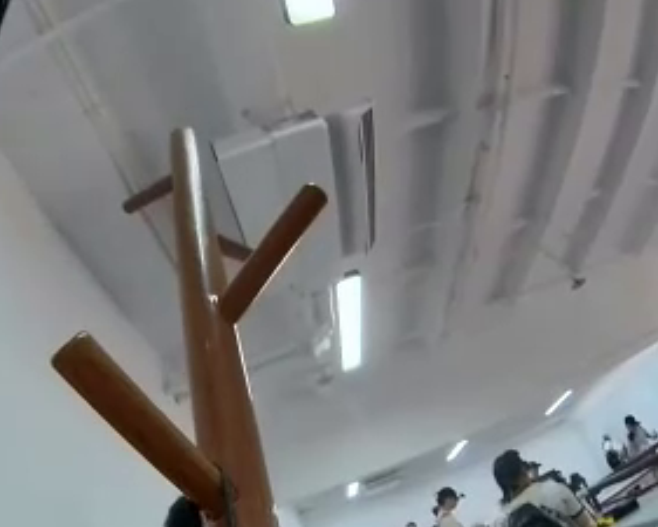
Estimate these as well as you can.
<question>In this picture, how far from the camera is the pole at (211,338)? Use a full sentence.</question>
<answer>Relative to the camera, the pole at (211,338) sits at a depth of 0.16 metres.</answer>
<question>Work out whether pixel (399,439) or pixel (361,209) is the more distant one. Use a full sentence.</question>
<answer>Ranking pixel (399,439) and pixel (361,209) by depth, the farther comes out as pixel (399,439).</answer>
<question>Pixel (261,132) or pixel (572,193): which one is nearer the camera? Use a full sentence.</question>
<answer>When pixel (261,132) and pixel (572,193) are compared by distance to the camera, the closer is pixel (261,132).</answer>
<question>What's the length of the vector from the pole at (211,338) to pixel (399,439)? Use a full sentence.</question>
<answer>Measured point to point, the pole at (211,338) and pixel (399,439) are 4.05 metres apart.</answer>
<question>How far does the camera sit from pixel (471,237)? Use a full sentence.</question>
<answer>Pixel (471,237) lies at roughly 3.32 metres from the camera.</answer>
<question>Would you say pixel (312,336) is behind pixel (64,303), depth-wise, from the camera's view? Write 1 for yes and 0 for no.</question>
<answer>1</answer>
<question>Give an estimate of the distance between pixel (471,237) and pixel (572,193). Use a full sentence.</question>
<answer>The segment joining pixel (471,237) and pixel (572,193) has a length of 1.34 metres.</answer>
